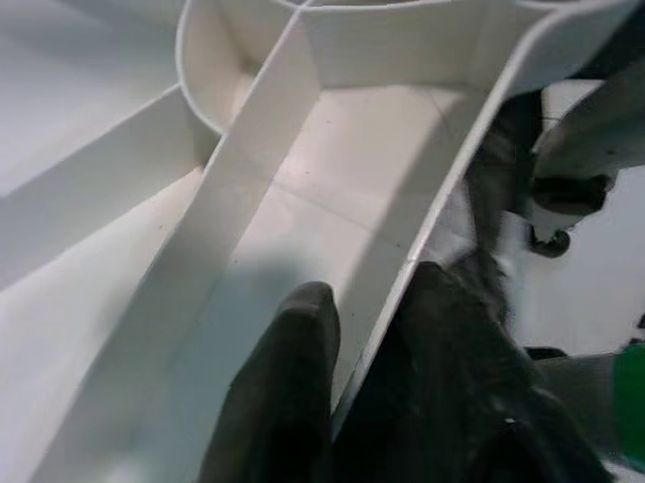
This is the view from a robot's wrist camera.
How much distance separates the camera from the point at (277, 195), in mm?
146 mm
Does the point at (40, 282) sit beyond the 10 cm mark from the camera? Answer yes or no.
yes
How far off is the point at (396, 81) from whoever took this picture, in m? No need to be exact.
0.14 m
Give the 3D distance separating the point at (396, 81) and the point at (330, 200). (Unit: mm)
47 mm
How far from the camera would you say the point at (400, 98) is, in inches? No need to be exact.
6 in
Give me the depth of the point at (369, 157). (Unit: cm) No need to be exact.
14 cm
